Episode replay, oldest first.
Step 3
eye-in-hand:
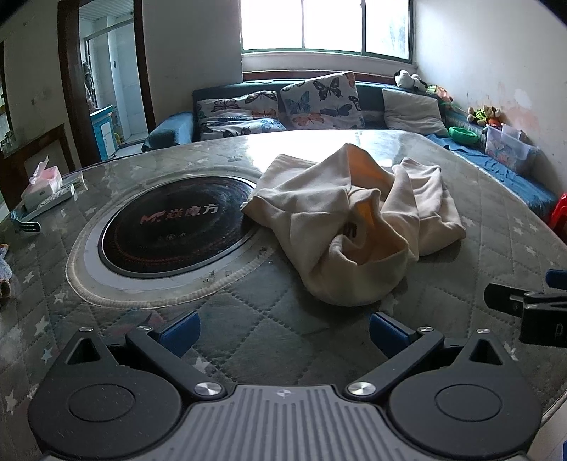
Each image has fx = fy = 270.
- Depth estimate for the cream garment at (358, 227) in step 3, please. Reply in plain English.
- The distance between the camera and the cream garment at (358, 227) in step 3 comes out to 22.8 centimetres.
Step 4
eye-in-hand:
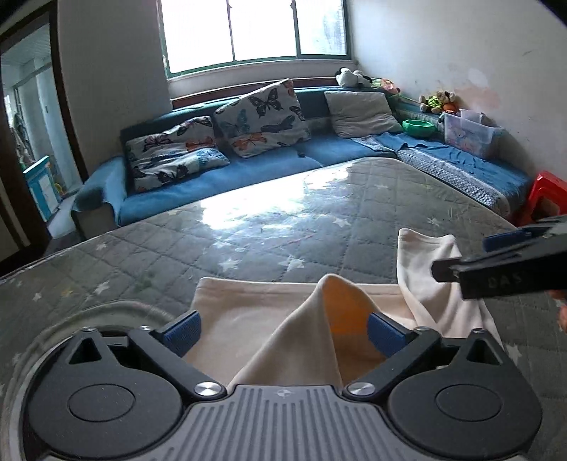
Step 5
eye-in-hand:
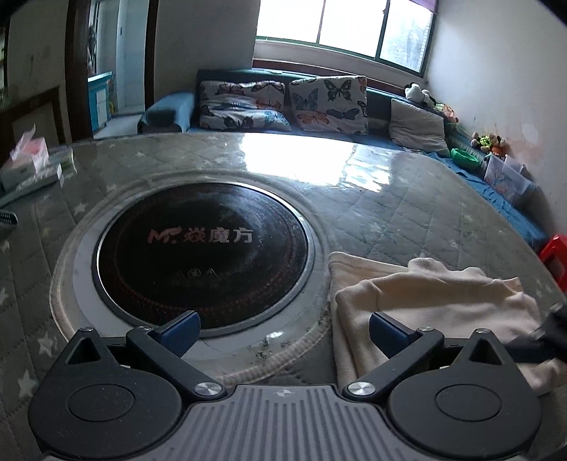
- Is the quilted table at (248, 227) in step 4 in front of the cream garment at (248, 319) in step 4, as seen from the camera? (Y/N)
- N
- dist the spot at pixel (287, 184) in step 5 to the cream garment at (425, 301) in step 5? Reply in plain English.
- As the crow flies, the spot at pixel (287, 184) in step 5 to the cream garment at (425, 301) in step 5 is 24.9 centimetres.
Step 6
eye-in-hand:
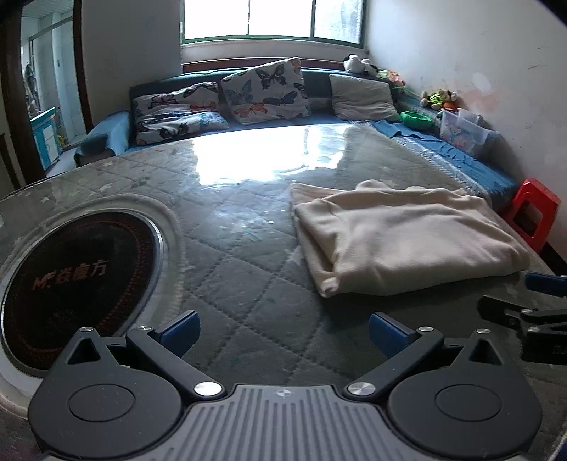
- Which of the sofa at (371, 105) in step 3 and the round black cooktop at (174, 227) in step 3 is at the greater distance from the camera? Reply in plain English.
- Checking the sofa at (371, 105) in step 3 against the round black cooktop at (174, 227) in step 3, the farther from the camera turns out to be the sofa.
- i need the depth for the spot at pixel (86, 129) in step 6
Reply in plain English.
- The spot at pixel (86, 129) in step 6 has a depth from the camera of 151.9 centimetres.
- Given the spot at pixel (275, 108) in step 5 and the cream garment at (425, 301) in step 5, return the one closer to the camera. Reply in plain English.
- Of the spot at pixel (275, 108) in step 5 and the cream garment at (425, 301) in step 5, the one in front from the camera's view is the cream garment at (425, 301) in step 5.
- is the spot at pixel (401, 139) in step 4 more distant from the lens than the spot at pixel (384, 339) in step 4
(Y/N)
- Y
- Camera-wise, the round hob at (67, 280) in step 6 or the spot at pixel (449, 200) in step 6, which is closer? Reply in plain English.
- Of the spot at pixel (449, 200) in step 6 and the round hob at (67, 280) in step 6, the one nearer the lens is the round hob at (67, 280) in step 6.
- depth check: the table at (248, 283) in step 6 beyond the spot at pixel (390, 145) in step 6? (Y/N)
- N
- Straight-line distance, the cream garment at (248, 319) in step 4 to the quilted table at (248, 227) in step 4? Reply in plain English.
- The cream garment at (248, 319) in step 4 and the quilted table at (248, 227) in step 4 are 16.1 centimetres apart.
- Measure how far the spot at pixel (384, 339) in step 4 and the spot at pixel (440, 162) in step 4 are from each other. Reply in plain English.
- The vector from the spot at pixel (384, 339) in step 4 to the spot at pixel (440, 162) in step 4 has a length of 162.7 centimetres.
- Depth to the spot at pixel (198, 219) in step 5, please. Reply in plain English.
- The depth of the spot at pixel (198, 219) in step 5 is 29.4 centimetres.
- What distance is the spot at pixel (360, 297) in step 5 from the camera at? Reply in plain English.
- Along the camera's viewing axis, the spot at pixel (360, 297) in step 5 is 20.3 centimetres out.
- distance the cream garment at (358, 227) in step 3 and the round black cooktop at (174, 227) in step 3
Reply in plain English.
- A straight line from the cream garment at (358, 227) in step 3 to the round black cooktop at (174, 227) in step 3 would be 22.6 centimetres long.
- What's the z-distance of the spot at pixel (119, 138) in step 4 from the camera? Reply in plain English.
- The distance between the lens and the spot at pixel (119, 138) in step 4 is 154.1 centimetres.
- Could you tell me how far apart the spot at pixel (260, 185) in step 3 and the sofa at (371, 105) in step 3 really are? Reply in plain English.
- The 3D distance between the spot at pixel (260, 185) in step 3 and the sofa at (371, 105) in step 3 comes to 212.8 centimetres.
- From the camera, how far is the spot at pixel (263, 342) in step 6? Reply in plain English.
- The depth of the spot at pixel (263, 342) in step 6 is 18.3 centimetres.
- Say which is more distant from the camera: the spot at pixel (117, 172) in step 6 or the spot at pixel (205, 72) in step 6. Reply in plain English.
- Comparing the spot at pixel (205, 72) in step 6 and the spot at pixel (117, 172) in step 6, the more distant object is the spot at pixel (205, 72) in step 6.
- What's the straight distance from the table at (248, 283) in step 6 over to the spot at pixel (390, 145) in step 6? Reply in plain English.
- The Euclidean distance from the table at (248, 283) in step 6 to the spot at pixel (390, 145) in step 6 measures 46.7 centimetres.
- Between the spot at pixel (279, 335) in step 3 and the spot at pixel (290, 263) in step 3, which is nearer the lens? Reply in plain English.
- Measured from the camera, the closer of the spot at pixel (290, 263) in step 3 and the spot at pixel (279, 335) in step 3 is the spot at pixel (279, 335) in step 3.
